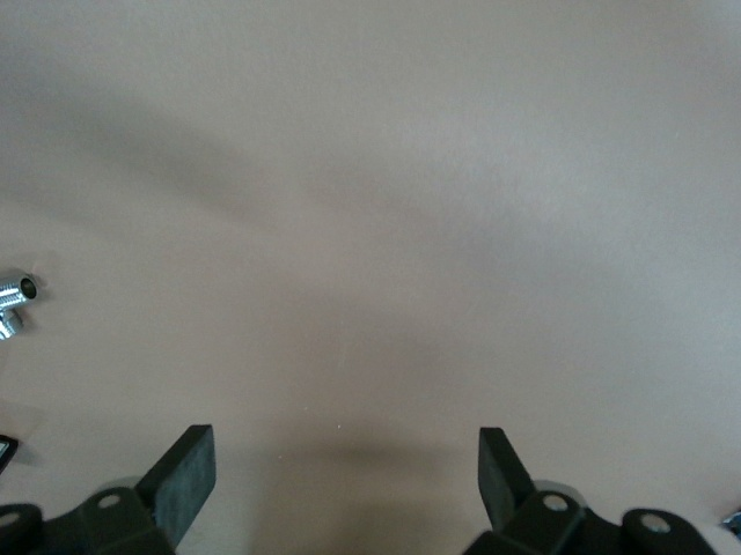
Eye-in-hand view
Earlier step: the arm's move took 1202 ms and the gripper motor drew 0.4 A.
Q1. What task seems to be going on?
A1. Unclear; perhaps reaching for small objects

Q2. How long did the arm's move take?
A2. The arm's move took 1202 ms.

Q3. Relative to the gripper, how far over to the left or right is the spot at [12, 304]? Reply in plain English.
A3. Best guess: 22.1cm left.

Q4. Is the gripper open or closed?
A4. The gripper is open, with a wide gap between its fingers.

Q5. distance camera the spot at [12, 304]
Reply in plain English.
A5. 28.4cm.

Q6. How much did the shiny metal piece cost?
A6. The photo can't show what the shiny metal piece cost.

